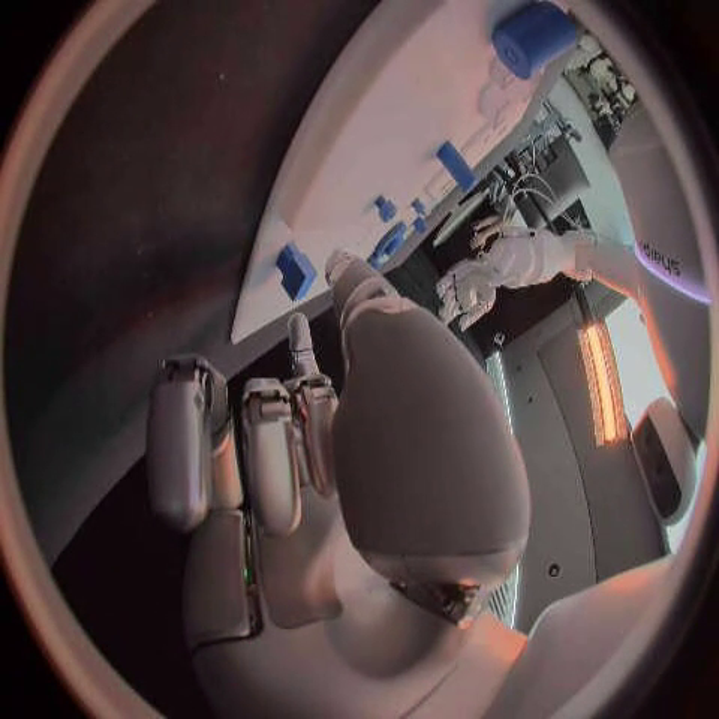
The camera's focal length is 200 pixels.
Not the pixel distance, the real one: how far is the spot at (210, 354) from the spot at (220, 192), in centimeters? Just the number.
12.3

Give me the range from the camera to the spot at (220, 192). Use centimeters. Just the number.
6.3

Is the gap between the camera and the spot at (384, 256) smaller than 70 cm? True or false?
true

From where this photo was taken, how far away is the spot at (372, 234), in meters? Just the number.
0.229

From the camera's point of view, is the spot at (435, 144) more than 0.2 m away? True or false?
false

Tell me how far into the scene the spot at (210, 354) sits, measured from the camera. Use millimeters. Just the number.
149

